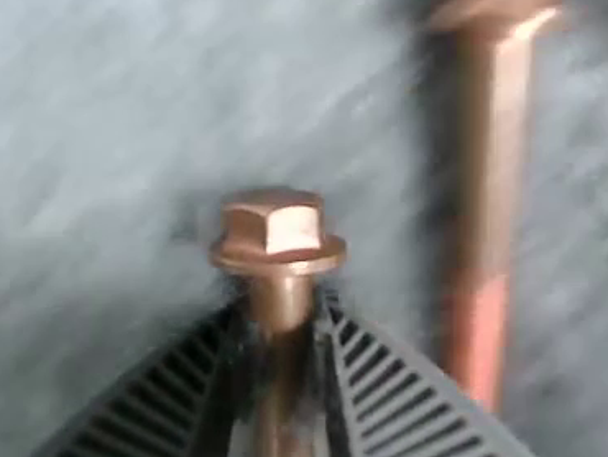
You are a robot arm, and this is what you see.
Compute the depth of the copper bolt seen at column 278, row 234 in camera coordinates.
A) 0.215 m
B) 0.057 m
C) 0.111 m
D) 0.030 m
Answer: C)
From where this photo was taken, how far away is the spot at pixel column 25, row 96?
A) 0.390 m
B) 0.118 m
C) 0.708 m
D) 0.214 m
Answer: B)
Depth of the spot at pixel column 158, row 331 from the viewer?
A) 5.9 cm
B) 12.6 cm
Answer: B)
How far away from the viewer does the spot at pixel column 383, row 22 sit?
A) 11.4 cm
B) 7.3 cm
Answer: A)
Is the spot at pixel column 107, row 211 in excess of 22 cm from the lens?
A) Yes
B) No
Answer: B)
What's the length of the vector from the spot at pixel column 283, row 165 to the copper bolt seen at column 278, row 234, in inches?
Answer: 0.5 in
